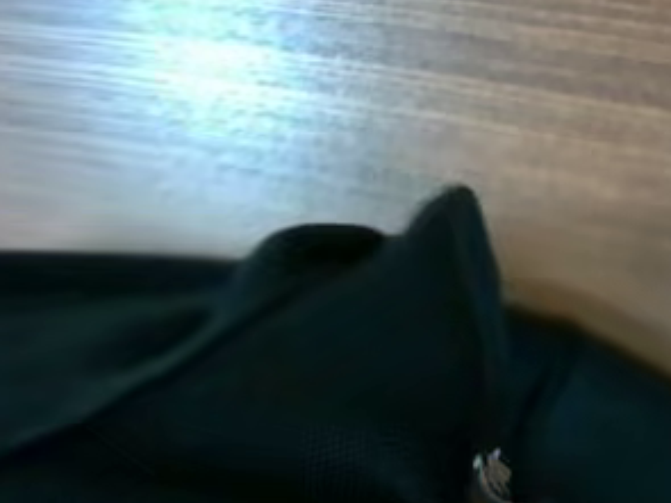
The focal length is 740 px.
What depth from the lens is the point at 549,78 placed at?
22.6 centimetres

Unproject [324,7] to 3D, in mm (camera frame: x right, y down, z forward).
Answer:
(-3, -84, 256)

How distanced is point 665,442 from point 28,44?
11.13 inches

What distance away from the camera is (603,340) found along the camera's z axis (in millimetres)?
230

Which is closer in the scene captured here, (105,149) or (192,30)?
(192,30)

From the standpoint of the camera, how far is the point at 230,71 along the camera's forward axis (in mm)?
275

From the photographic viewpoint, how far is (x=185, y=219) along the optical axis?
29.4cm

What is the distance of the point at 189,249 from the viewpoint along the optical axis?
0.967ft

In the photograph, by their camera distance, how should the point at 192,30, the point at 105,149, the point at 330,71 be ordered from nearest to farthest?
the point at 330,71 < the point at 192,30 < the point at 105,149

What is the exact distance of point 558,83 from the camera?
22.5 cm

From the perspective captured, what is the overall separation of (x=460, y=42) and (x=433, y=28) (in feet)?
0.035

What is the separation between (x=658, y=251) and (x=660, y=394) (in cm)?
4.5

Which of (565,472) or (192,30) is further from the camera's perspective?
(192,30)

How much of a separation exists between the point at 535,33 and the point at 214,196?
0.434ft

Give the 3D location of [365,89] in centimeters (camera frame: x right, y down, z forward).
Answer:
(1.1, -5.5, 25.4)

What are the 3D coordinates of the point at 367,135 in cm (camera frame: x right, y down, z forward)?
(1.2, -4.0, 25.6)

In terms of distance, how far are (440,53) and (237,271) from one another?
10.7 centimetres

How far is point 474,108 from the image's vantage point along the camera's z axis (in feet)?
0.781

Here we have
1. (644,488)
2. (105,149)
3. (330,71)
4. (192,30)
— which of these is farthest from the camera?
(105,149)

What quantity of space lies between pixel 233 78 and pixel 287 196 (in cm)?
4.7

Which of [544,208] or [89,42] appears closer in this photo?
[544,208]

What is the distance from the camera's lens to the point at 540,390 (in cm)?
23.2

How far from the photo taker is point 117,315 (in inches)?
11.81
